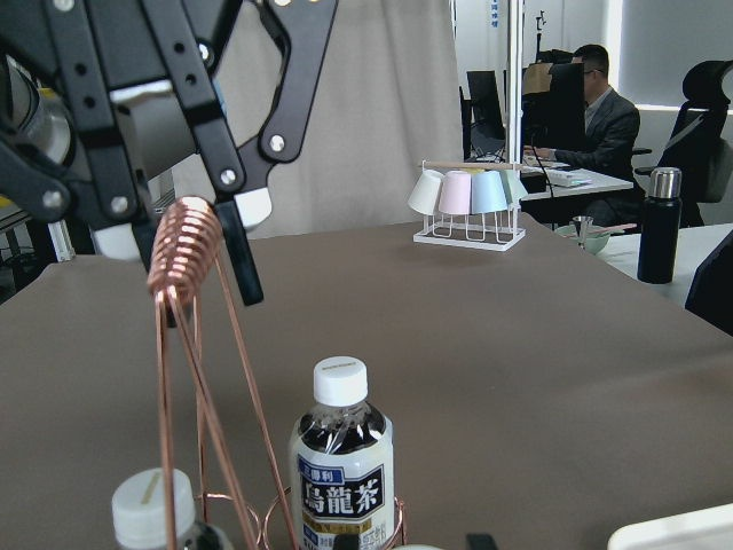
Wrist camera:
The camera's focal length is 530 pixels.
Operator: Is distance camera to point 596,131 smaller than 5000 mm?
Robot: Yes
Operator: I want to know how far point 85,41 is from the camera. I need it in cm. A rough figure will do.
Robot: 15 cm
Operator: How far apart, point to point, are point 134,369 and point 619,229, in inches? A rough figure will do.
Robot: 46 in
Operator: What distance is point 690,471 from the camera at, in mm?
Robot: 490 mm
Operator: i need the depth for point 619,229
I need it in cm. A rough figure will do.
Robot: 137 cm
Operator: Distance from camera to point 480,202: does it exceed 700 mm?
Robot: Yes
